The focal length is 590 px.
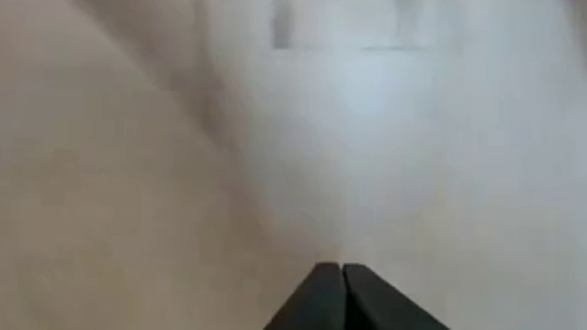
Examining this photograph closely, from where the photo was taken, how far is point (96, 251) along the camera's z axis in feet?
0.406

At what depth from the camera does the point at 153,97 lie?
4.87 inches

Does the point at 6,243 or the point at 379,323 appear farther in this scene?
the point at 6,243

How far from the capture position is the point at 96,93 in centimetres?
12.2

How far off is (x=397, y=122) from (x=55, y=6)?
0.075m

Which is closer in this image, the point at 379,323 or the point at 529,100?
the point at 379,323

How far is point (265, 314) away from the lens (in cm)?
12.8

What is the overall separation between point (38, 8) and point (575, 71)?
116 millimetres

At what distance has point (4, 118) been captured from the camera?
0.120 metres

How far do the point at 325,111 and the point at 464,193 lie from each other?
0.119 ft

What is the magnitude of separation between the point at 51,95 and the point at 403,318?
8.5 centimetres

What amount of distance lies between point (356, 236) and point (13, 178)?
0.073 meters

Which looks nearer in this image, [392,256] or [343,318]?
[343,318]

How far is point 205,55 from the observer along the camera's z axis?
0.124 metres

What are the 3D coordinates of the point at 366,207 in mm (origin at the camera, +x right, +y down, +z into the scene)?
(16, 9, 130)

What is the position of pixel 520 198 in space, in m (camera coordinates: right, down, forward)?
(0.051, 0.008, 0.134)

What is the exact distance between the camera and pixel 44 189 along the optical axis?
0.122m

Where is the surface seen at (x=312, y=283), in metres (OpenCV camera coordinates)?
(0.003, 0.019, 0.094)

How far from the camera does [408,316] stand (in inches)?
3.16

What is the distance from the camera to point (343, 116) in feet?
0.421
